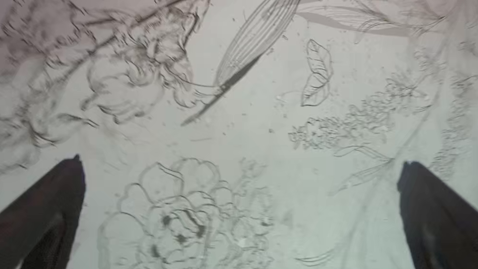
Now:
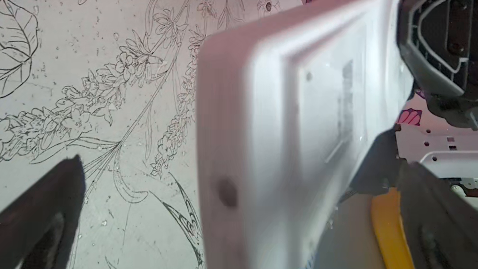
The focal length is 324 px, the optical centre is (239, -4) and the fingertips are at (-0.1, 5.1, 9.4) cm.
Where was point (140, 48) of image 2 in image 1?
[403, 81]
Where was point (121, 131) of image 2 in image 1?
[393, 150]
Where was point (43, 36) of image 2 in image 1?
[334, 66]
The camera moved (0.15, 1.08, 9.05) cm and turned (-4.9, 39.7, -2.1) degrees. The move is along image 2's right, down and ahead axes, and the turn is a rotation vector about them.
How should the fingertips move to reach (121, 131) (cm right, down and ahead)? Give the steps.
Same point in image 1: (393, 150)
Lens distortion: small
Without the rotation = (393, 150) rotated by (4.9, -39.7, 2.1) degrees = (151, 109)
Shift in x = 151 - 121 = 30 px
Pixels from centre = 151 - 239 = -88 px
Depth = (focal length * move right - pixels from centre * move ahead) / shift = (324 * 0.15 - (-88) * 9.05) / 30 = (48.6 - (-796.4)) / 30 = 845 / 30 = 28.2 cm
Right of the camera ~ -10.2 cm
Down from the camera ~ 11.0 cm
From the fingertips = (right, down, depth) - fingertips = (-10.2, 11.0, 28.2) - (-0.1, 5.1, 9.4) = (-10.1, 5.9, 18.8) cm
Is that point where the fingertips would close? no
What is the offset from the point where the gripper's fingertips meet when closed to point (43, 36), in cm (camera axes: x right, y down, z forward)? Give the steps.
Same point in image 1: (334, 66)
Lens distortion: small
Without the rotation = (334, 66) rotated by (4.9, -39.7, 2.1) degrees = (97, 38)
Shift in x = 97 - 43 = 54 px
Pixels from centre = 97 - 239 = -142 px
Depth = (focal length * move right - pixels from centre * move ahead) / shift = (324 * 0.15 - (-142) * 9.05) / 54 = (48.6 - (-1285.1)) / 54 = 1333.7 / 54 = 24.7 cm
Right of the camera ~ -14.9 cm
Down from the camera ~ 2.9 cm
From the fingertips = (right, down, depth) - fingertips = (-14.9, 2.9, 24.7) - (-0.1, 5.1, 9.4) = (-14.8, -2.2, 15.3) cm
Is that point where the fingertips would close? no
